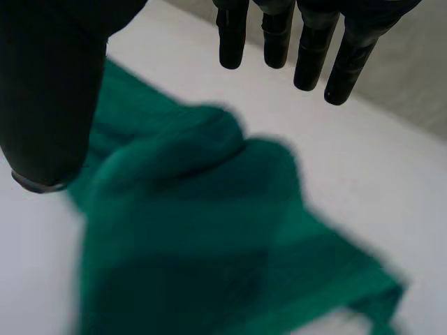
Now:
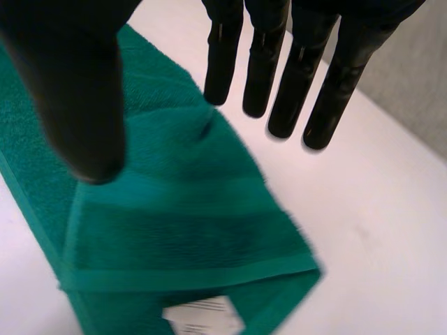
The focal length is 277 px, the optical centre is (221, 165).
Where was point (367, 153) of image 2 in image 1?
[332, 121]
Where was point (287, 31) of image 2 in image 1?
hidden
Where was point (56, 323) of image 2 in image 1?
out of view
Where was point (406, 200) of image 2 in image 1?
[381, 154]
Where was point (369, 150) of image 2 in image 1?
[334, 118]
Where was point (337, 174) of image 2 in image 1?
[316, 144]
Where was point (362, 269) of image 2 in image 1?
[373, 223]
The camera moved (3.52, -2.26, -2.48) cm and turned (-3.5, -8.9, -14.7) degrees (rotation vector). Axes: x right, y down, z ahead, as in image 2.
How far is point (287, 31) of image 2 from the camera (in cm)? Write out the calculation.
In image 1: hidden, so can't triangulate
Depth by eye ≈ 66.7 cm
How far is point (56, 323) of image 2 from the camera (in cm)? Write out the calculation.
In image 1: out of view, so can't triangulate
Depth by eye ≈ 17.1 cm
